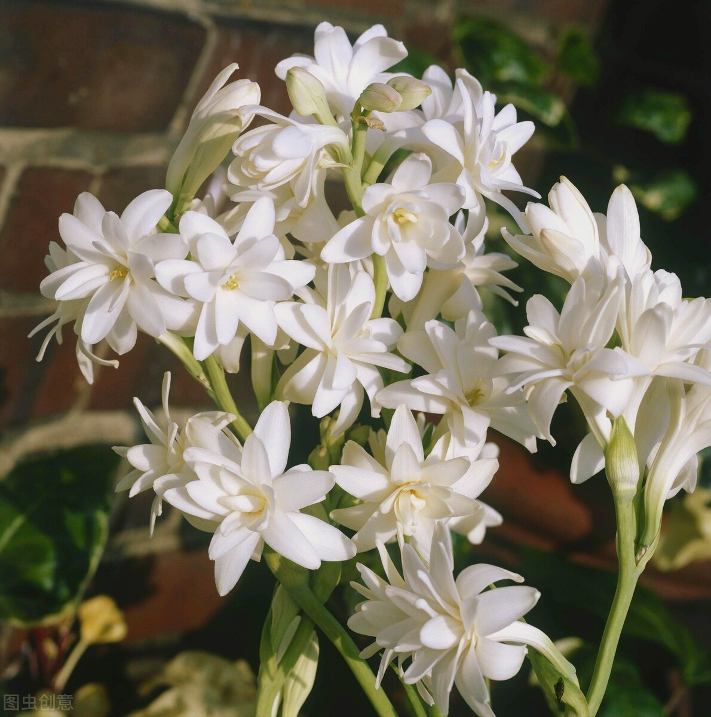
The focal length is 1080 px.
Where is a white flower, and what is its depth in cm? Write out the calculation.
Position in the image: (259, 499)
Opposite edges: (191, 447), (319, 564)
Size in the image = √((319 - 191)² + (564 - 447)²) = 173 px
Real size ≈ 4.4 cm
Distance from the camera = focal length · real size / size in the image = 1080 · 4.4 / 173 = 27.5 cm
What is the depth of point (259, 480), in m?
0.274
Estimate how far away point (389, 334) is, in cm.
29.5
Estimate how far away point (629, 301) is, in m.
0.269
